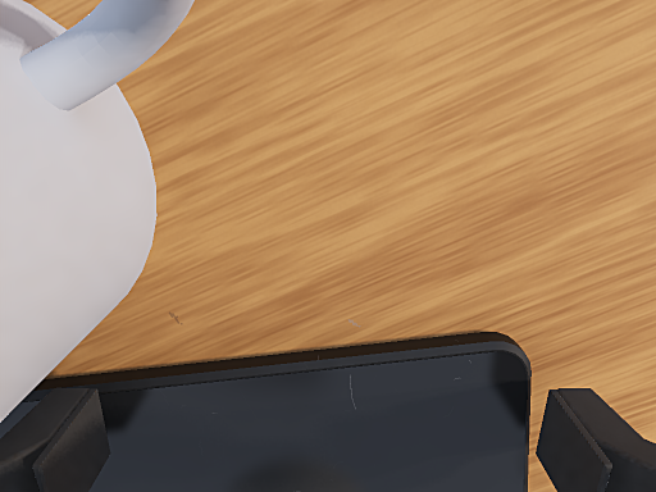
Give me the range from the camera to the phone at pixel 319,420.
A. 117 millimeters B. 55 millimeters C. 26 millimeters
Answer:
A
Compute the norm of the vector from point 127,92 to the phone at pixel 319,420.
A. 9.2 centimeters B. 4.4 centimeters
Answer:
A
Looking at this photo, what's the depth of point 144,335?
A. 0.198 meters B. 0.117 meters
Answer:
B
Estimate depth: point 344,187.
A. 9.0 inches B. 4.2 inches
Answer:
B
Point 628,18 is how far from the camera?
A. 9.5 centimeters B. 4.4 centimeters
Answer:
A
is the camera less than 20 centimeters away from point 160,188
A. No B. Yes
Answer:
B
